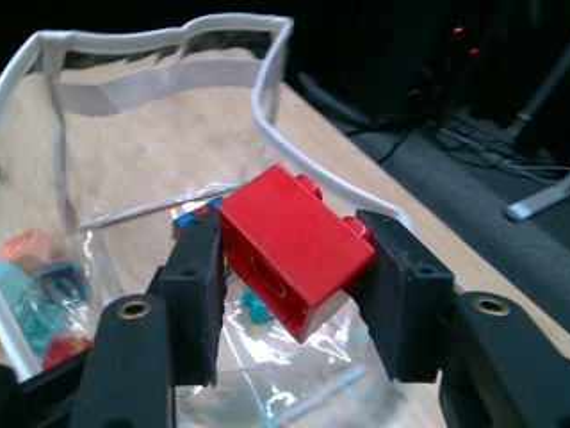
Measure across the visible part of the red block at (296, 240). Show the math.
True span: about 2.7 cm
Edge pixels: (248, 285), (330, 209)
Span in the image = sqrt((330 - 248)^2 + (285 - 209)^2) = 112 px
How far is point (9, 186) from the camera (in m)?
0.41
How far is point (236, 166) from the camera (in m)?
0.48
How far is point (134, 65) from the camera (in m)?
0.25
